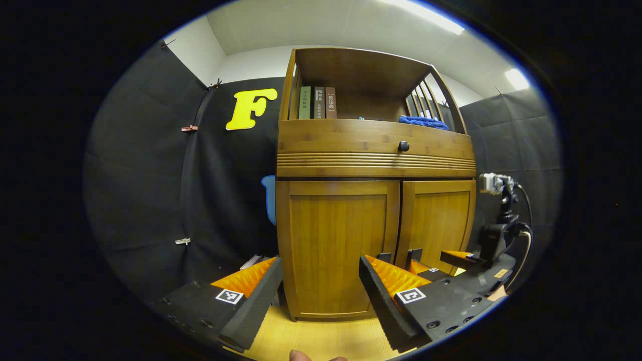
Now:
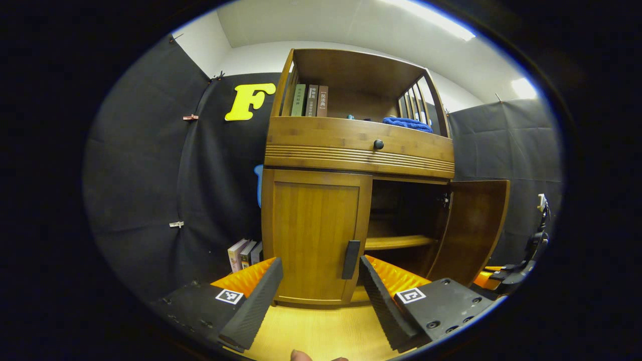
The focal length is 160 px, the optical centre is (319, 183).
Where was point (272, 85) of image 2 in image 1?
[273, 90]
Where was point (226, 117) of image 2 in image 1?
[228, 126]
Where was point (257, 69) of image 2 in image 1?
[255, 75]
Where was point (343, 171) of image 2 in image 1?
[368, 178]
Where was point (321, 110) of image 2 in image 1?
[331, 113]
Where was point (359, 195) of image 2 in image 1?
[387, 204]
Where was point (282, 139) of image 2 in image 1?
[296, 146]
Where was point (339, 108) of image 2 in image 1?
[346, 111]
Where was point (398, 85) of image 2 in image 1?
[405, 83]
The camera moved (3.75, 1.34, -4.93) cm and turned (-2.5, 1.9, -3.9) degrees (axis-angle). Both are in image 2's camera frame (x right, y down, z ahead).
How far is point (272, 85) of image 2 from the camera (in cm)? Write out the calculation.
Match in image 1: (273, 90)
Lens distortion: too large to triangulate
Depth ≈ 81.7 cm
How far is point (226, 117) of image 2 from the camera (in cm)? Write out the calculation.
Match in image 1: (228, 126)
Lens distortion: too large to triangulate
Depth ≈ 77.6 cm
